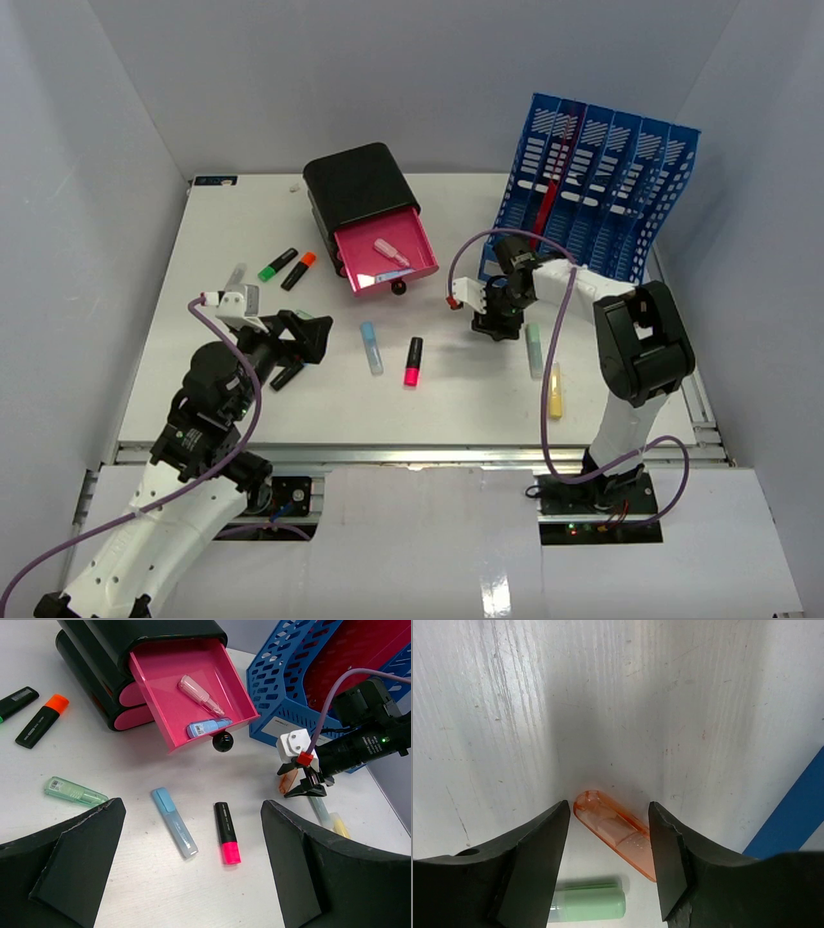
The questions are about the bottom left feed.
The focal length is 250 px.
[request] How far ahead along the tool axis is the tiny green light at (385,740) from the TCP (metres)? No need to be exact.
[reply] Roughly 0.19 metres ahead of the tips.
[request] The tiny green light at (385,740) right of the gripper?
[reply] yes
